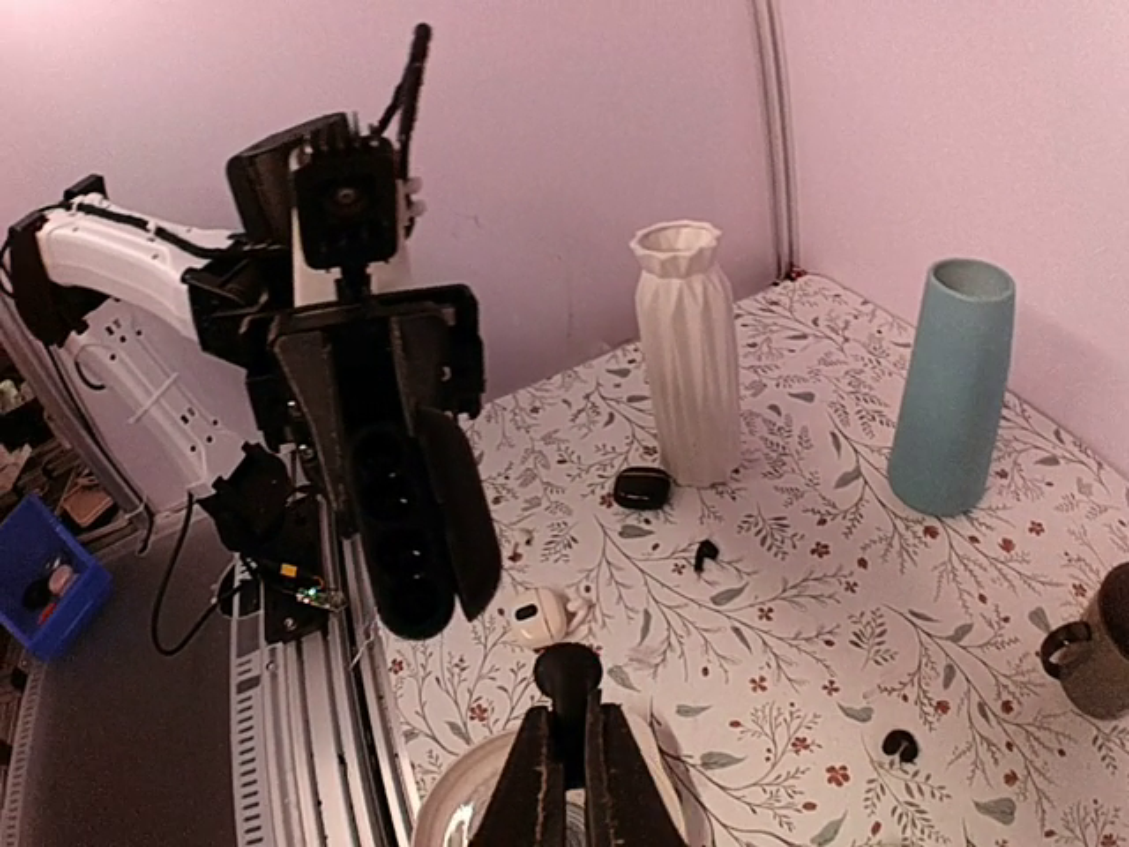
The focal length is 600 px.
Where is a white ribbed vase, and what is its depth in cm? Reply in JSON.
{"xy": [683, 295], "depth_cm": 44.1}
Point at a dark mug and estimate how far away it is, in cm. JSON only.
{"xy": [1068, 660], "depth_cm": 30.6}
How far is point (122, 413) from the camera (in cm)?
63.1
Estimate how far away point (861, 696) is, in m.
0.37
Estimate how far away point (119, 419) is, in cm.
63.2
